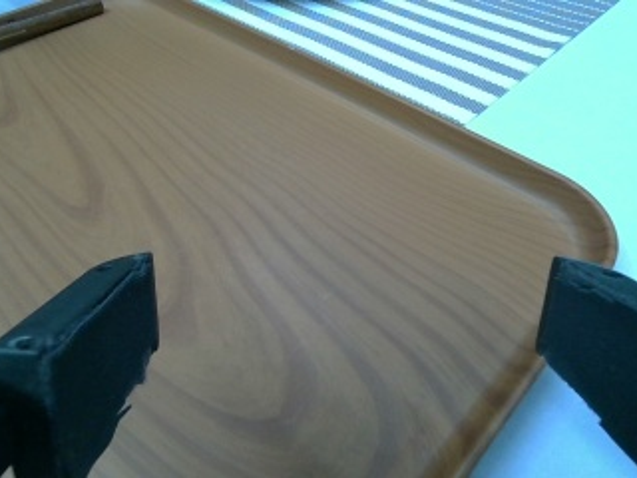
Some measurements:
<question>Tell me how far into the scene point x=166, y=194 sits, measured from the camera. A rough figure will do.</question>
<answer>0.19 m</answer>
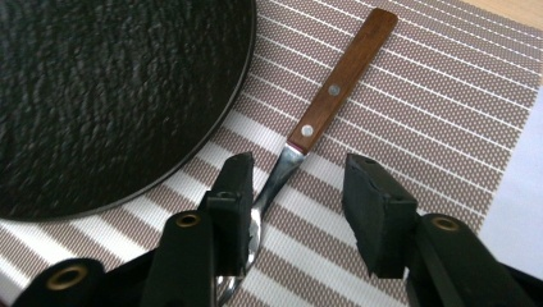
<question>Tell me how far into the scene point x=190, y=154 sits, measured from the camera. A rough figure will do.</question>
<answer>0.14 m</answer>
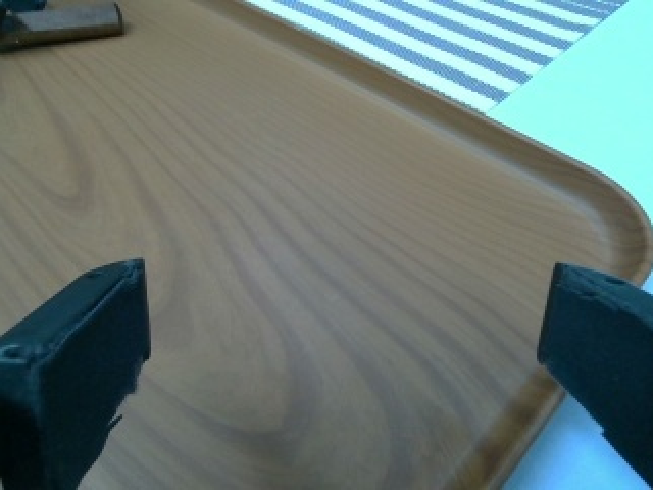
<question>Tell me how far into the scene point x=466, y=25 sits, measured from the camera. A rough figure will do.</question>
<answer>0.27 m</answer>
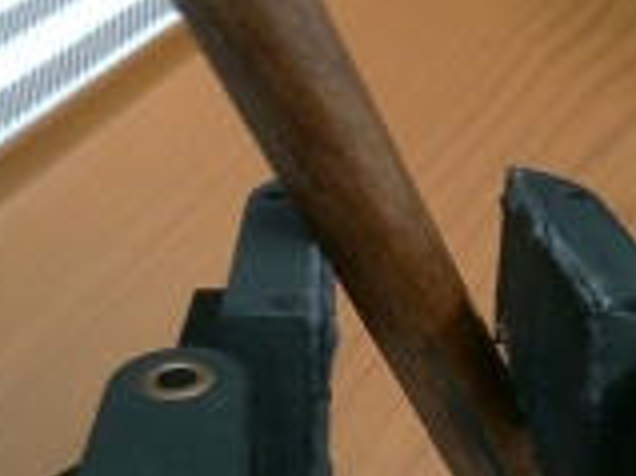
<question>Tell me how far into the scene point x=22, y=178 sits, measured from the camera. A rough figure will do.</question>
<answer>0.21 m</answer>
